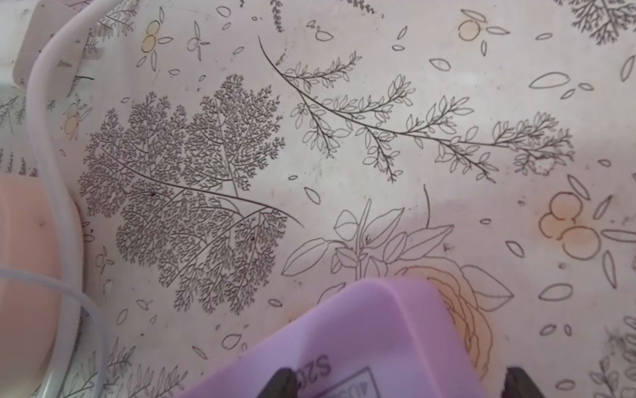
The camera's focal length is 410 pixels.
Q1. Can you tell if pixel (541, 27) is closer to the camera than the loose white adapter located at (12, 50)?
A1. yes

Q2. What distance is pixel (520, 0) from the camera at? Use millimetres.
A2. Roughly 116 mm from the viewpoint.

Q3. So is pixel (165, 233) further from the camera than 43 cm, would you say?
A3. no

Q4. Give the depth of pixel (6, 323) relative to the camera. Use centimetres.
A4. The depth is 19 cm.

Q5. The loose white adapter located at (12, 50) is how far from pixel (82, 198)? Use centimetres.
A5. My estimate is 10 cm.

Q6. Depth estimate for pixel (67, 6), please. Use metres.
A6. Approximately 0.26 m.

